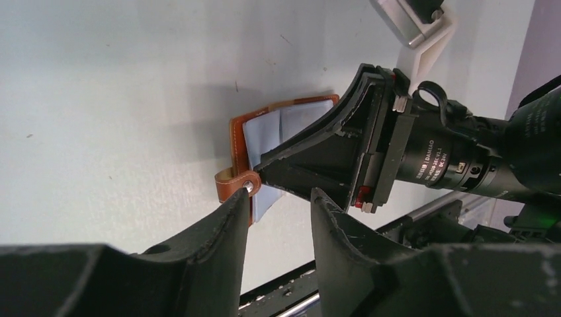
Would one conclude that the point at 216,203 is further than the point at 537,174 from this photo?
Yes

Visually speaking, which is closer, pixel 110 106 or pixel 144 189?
pixel 110 106

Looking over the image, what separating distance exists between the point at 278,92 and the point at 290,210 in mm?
140

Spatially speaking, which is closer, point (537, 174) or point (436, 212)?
point (537, 174)

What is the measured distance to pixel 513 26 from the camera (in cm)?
51.8

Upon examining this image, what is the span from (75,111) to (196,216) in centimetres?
13.1

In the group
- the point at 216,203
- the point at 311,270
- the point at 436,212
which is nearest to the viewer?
the point at 216,203

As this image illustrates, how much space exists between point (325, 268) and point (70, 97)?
7.96 inches

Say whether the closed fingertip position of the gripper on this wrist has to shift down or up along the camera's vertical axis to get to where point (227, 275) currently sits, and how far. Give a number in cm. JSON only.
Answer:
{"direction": "down", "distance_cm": 1.8}

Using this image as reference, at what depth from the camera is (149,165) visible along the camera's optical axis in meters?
0.23

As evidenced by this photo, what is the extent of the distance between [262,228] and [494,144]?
229 mm

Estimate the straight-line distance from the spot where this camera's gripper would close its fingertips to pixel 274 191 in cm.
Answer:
14.9

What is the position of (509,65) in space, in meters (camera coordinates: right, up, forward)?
(0.452, 0.187, 0.558)

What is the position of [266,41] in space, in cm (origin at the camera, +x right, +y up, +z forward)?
(-1.4, 10.9, 26.1)

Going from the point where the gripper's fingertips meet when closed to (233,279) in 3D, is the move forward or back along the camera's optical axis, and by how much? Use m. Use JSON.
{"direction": "back", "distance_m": 0.052}

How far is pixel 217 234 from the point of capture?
0.09 meters

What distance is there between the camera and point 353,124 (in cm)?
19.0

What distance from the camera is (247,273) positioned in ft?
1.08

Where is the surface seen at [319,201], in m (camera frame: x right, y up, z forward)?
(0.016, -0.017, 0.120)

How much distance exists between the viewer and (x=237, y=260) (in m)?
0.11

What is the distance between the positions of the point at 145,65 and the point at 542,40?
749mm

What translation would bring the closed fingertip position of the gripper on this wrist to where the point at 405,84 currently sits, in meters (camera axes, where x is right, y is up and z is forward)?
(0.078, 0.064, 0.024)

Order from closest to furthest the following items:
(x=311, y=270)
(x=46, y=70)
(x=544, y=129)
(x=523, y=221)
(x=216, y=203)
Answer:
(x=544, y=129)
(x=46, y=70)
(x=523, y=221)
(x=216, y=203)
(x=311, y=270)

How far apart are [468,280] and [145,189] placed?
0.25 meters

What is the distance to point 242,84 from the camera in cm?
25.9

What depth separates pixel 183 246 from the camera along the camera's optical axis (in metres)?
0.07

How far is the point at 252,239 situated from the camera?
1.041 feet
